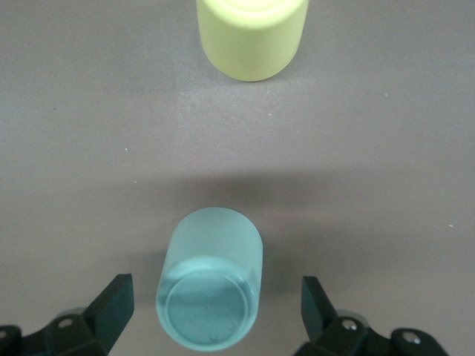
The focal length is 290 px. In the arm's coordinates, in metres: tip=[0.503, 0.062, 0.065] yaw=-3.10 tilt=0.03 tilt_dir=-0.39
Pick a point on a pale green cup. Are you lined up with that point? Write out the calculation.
Pale green cup: pixel (211, 285)
Going straight down, the gripper lands at: (220, 283)
Error right in the image: about -0.004 m
Error up in the image: about 0.005 m
Image right, in the arm's axes = (cos(yaw), sin(yaw)) = (cos(-3.10), sin(-3.10)) = (-0.999, -0.042)
Image up, in the arm's axes = (-sin(yaw), cos(yaw)) = (0.042, -0.999)
Move = error right * image right + error up * image up = -0.004 * (-0.999, -0.042) + 0.005 * (0.042, -0.999) = (0.004, -0.005) m
Goal = tip + move = (0.503, 0.062) + (0.004, -0.005) = (0.507, 0.057) m
Distance to move = sqrt(0.004^2 + (-0.005)^2) = 0.006 m
Lined up (within 0.02 m)? 0.006 < 0.02, so yes
